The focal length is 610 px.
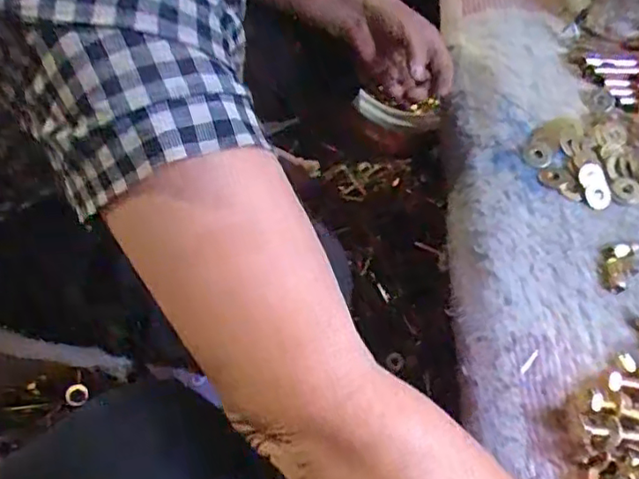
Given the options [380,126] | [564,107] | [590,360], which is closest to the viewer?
[590,360]

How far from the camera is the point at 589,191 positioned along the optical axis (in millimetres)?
530

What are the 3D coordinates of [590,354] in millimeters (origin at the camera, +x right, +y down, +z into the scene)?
(199, 84, 445)

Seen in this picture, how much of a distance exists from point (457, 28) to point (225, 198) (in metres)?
0.487

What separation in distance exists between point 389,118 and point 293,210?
752 millimetres

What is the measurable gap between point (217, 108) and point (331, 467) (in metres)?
0.168

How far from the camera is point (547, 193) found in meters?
0.532

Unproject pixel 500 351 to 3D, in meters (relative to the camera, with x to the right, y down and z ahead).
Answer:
(0.130, 0.081, 0.439)

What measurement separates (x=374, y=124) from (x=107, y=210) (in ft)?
2.535

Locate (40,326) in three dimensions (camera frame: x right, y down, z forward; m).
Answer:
(-0.280, 0.087, 0.620)

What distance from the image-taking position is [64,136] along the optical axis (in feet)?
0.974

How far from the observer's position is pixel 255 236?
11.35 inches

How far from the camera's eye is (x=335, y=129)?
1.017 m

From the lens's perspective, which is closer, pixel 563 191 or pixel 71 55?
pixel 71 55

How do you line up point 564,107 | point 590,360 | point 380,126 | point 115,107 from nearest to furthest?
1. point 115,107
2. point 590,360
3. point 564,107
4. point 380,126

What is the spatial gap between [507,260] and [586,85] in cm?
24.2

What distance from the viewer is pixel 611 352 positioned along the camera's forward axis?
0.448 m

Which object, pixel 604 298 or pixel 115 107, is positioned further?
pixel 604 298

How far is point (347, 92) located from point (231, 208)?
65.2cm

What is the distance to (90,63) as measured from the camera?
0.272 metres

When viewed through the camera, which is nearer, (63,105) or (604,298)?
(63,105)

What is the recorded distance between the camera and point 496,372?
0.432 m

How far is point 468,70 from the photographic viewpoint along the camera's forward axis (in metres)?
0.618
